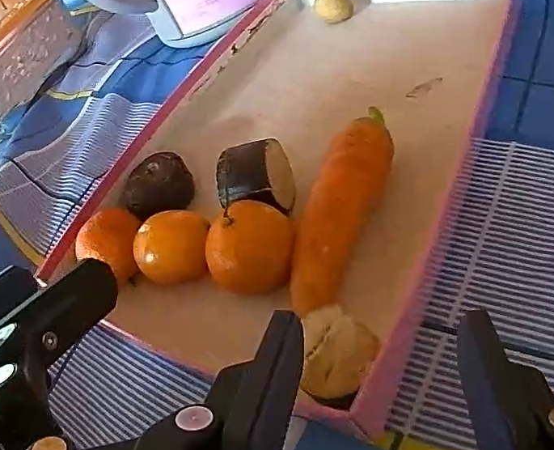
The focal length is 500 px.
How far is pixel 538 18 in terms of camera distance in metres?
0.268

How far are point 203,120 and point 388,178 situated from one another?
0.456 feet

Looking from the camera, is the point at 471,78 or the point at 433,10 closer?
the point at 471,78

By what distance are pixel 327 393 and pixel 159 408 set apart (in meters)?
0.086

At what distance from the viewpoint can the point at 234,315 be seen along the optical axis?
0.213 m

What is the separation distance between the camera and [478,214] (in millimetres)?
201

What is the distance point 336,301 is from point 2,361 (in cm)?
12.5

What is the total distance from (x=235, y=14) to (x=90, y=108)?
0.519 ft

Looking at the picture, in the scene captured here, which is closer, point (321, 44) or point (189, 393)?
point (189, 393)

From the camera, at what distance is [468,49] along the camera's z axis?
0.873 ft

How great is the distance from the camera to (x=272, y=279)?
0.199 meters

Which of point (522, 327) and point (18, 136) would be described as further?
point (18, 136)

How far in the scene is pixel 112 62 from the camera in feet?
1.577

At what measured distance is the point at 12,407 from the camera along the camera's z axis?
0.087m

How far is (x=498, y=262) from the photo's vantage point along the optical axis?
7.20 inches

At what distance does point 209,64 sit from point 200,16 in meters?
0.094

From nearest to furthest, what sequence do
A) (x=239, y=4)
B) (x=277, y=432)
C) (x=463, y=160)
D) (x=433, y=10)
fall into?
1. (x=277, y=432)
2. (x=463, y=160)
3. (x=433, y=10)
4. (x=239, y=4)

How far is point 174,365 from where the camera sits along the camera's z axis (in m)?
0.209

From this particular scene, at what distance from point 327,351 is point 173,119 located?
0.196 metres

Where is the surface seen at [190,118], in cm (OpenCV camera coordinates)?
(-5.6, -6.6, 31.0)

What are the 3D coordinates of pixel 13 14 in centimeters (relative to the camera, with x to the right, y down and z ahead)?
(-32.1, -23.0, 48.7)

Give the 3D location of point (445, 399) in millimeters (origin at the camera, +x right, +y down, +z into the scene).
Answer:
(56, 61, 158)

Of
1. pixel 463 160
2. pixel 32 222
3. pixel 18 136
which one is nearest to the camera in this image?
pixel 463 160
